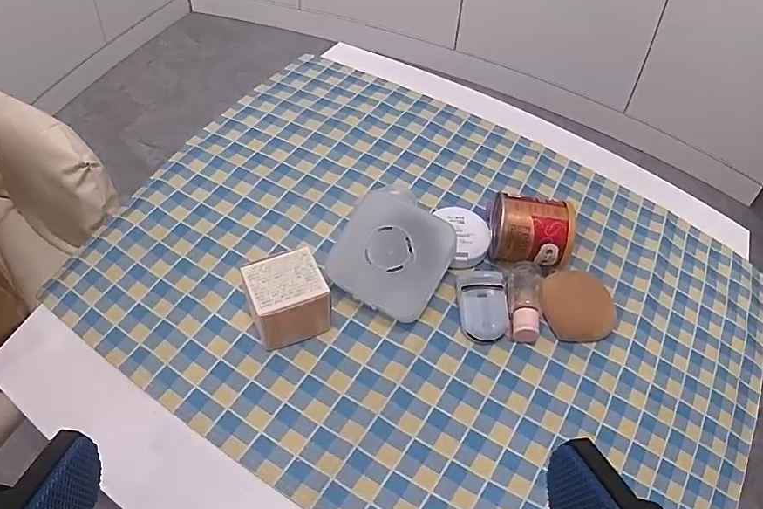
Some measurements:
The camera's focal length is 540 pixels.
**Tell me the width of the small tan cardboard cube at (x=285, y=292) in the real world.**
Looks like 5.3 centimetres.

**How long would a straight line from the small tan cardboard cube at (x=285, y=292) to the checked desk at (x=403, y=457) be?**
That's roughly 13.2 centimetres.

